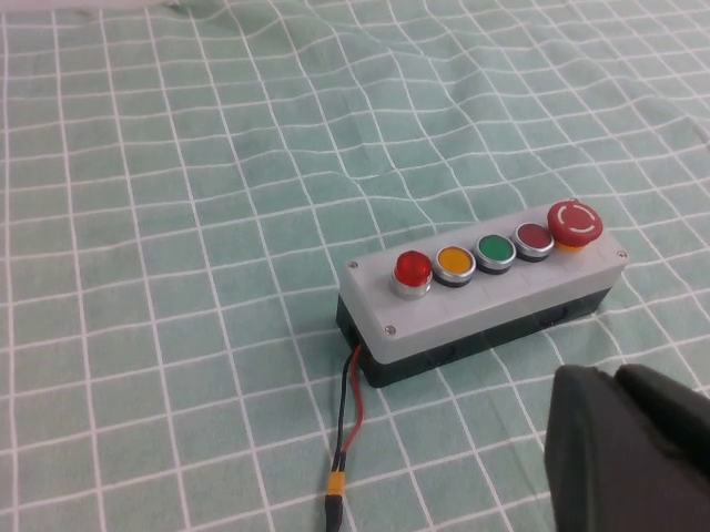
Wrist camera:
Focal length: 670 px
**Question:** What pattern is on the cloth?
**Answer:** White grid lines

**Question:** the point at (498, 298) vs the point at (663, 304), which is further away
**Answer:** the point at (663, 304)

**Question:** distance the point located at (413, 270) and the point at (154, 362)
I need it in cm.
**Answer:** 19 cm

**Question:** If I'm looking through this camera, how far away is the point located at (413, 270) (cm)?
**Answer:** 44 cm

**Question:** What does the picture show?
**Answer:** A grey control box with a row of coloured buttons and a cable sits on a pale green checked cloth, with a dark gripper part at the lower right.

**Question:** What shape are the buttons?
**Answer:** The buttons are round.

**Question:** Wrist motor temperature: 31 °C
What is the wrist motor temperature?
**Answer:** 31 °C

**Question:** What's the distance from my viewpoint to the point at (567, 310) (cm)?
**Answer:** 51 cm

